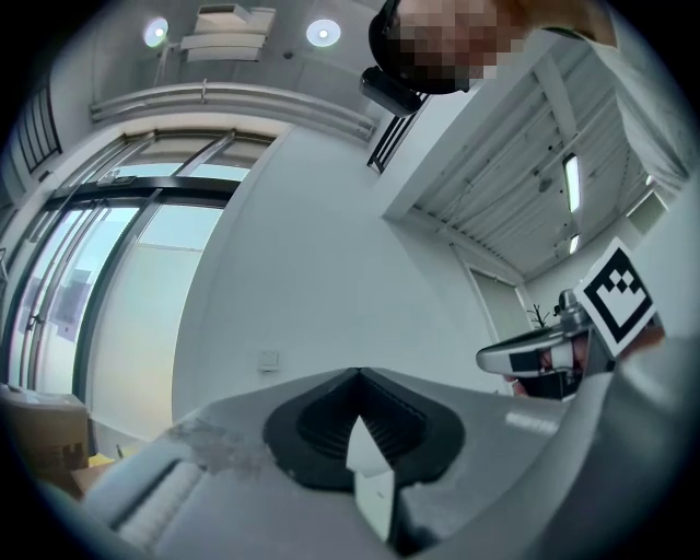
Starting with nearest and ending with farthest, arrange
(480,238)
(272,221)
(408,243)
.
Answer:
(272,221)
(408,243)
(480,238)

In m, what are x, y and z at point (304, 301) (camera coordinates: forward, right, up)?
(0.752, -0.232, -0.082)

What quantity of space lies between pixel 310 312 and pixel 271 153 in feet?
5.345

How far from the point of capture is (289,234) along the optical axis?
0.902 meters

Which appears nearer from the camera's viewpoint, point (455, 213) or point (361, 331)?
point (361, 331)

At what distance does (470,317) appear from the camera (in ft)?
4.242

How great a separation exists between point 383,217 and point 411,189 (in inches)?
13.59

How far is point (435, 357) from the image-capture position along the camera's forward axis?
0.909 m

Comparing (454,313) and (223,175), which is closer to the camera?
(454,313)

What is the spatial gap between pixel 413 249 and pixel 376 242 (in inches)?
15.49

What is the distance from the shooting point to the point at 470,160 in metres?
1.121

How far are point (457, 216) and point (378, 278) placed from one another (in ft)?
4.927

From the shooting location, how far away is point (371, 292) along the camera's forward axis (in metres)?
0.942

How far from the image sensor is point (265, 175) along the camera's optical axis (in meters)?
1.083

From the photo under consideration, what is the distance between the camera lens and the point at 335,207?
3.975ft

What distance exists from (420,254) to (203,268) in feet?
4.951

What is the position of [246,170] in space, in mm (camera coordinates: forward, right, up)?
(1615, -1354, 1440)

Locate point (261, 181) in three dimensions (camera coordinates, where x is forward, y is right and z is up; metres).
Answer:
(1.034, -0.698, 0.782)

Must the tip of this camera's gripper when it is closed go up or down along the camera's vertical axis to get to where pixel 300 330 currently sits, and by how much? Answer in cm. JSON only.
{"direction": "down", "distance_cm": 15.0}

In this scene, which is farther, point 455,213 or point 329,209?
point 455,213

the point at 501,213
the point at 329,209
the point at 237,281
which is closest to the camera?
the point at 237,281

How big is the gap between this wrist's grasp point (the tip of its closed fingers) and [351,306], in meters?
0.737

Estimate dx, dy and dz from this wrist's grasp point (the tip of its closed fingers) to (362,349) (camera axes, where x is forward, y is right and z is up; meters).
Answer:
(0.642, 0.032, -0.259)

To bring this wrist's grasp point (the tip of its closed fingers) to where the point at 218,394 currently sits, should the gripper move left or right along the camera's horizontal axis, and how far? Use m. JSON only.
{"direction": "left", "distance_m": 0.494}

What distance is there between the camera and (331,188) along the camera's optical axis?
1.338 m

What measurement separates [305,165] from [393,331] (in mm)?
1673

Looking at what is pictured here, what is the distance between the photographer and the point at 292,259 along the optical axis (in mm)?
832
